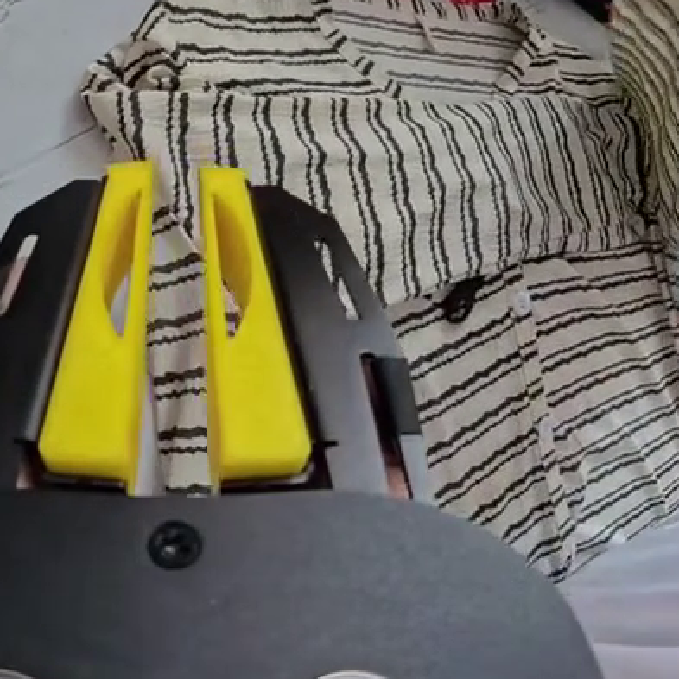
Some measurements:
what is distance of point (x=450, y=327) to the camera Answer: 0.359 m.
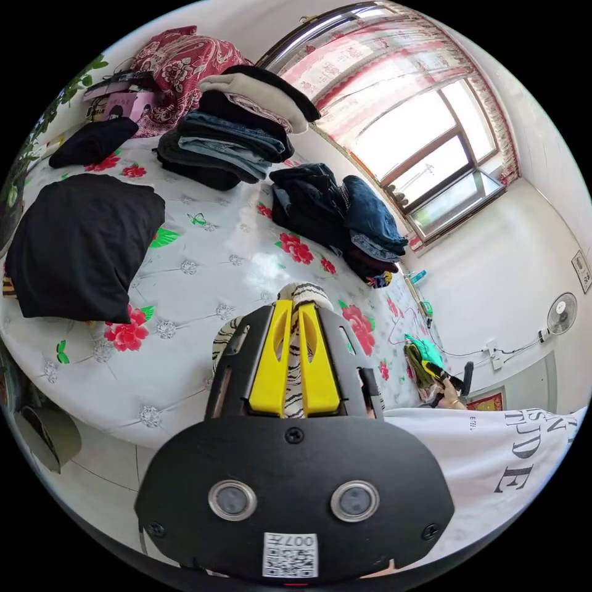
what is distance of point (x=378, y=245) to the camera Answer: 0.735 m.
